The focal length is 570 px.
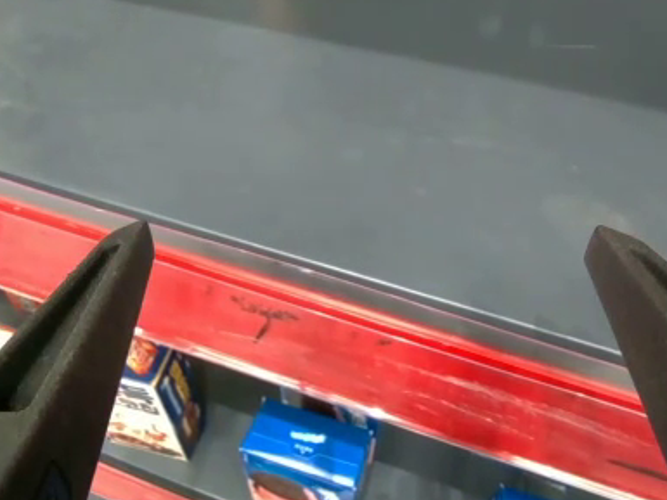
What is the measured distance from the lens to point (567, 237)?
0.209 meters

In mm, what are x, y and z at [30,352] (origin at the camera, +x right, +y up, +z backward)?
(-46, -16, -85)

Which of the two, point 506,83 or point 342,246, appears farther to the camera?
point 506,83

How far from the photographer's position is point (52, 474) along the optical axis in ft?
0.251

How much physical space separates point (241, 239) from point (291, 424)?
0.929 feet

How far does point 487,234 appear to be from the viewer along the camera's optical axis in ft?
0.687

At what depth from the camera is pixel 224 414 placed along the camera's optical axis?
57.7cm

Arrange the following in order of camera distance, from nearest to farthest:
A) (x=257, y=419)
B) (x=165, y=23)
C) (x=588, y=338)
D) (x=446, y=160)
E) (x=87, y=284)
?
(x=87, y=284)
(x=588, y=338)
(x=446, y=160)
(x=165, y=23)
(x=257, y=419)

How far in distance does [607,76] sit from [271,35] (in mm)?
171

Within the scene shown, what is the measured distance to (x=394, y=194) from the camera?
222mm

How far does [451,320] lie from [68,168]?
0.527 ft

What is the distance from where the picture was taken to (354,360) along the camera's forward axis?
7.79 inches

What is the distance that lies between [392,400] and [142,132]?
0.502 ft

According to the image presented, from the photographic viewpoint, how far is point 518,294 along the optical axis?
0.628 ft

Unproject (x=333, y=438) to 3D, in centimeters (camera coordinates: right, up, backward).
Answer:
(0.0, -14.8, -44.2)

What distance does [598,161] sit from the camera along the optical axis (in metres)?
0.237

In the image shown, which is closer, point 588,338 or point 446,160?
point 588,338

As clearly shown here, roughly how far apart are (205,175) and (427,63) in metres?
0.130

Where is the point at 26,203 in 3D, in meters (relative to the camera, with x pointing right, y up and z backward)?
(-0.118, 0.018, -0.218)

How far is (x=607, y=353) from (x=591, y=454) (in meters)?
0.034

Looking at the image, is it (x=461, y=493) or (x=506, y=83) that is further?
(x=461, y=493)

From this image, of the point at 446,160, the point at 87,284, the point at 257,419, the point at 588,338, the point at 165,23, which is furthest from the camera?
the point at 257,419

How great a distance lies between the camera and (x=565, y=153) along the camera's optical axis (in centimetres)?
24.1
